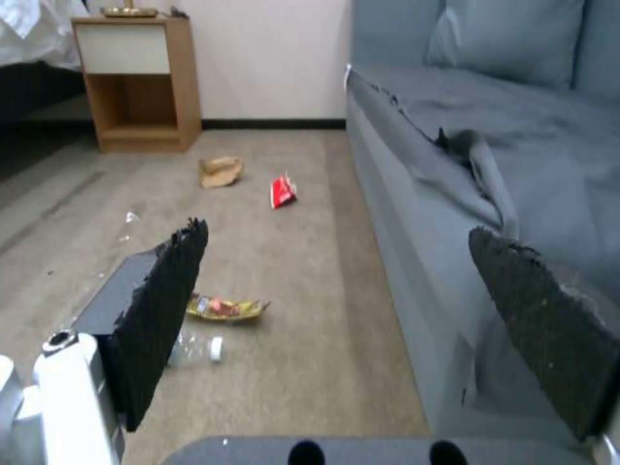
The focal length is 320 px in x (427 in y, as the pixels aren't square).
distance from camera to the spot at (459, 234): 39.2 centimetres
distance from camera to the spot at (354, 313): 73.5 centimetres
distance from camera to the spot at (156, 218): 103.8 centimetres
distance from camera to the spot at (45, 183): 122.2 centimetres
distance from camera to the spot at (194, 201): 113.6 centimetres
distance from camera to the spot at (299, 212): 108.4 centimetres
